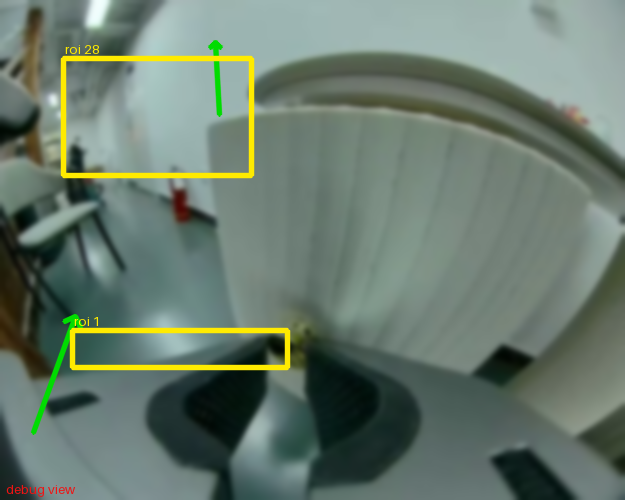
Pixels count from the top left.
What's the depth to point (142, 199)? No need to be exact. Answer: 7 feet
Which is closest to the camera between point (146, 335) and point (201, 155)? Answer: point (146, 335)
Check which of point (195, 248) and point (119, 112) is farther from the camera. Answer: point (119, 112)
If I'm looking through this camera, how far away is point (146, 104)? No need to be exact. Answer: 5 feet
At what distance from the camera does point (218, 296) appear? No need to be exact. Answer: 3 feet
